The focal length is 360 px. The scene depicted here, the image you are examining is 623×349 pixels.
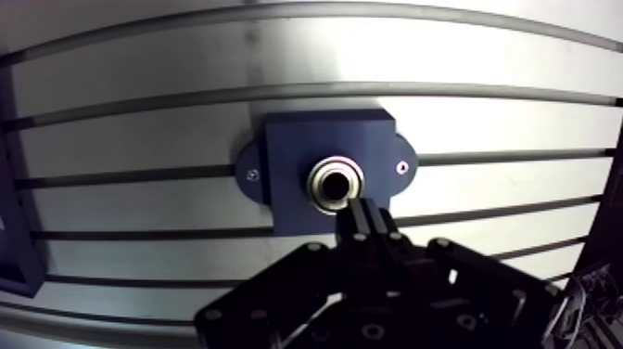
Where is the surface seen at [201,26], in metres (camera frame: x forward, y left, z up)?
(0.190, 0.057, 0.089)

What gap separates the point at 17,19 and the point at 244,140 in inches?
7.53

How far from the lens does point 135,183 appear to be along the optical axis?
0.23 metres

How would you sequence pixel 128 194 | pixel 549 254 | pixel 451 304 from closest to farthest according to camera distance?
pixel 451 304, pixel 128 194, pixel 549 254

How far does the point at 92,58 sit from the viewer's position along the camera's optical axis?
0.19 meters

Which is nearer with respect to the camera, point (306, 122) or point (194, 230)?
point (306, 122)

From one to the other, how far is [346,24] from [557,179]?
0.23 meters

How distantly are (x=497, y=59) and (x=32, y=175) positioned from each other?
354mm

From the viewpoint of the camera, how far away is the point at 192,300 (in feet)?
0.93

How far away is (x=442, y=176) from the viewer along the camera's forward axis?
243 millimetres

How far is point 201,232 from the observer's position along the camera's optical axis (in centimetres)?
25.8

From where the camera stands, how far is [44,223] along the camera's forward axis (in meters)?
0.24

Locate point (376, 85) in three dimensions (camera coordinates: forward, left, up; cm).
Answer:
(21.6, -5.0, 5.8)

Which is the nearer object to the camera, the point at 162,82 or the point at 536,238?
the point at 162,82

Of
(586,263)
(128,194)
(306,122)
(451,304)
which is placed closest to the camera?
(451,304)

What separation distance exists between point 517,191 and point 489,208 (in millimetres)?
28

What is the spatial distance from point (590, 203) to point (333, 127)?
286mm

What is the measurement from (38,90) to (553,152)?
0.41m

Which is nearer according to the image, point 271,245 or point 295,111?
point 295,111

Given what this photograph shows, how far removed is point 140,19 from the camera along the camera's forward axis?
0.608 feet

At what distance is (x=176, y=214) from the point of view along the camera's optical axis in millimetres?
245

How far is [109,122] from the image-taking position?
8.34 inches

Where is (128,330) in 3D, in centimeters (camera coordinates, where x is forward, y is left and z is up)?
(30.2, 16.9, -15.2)
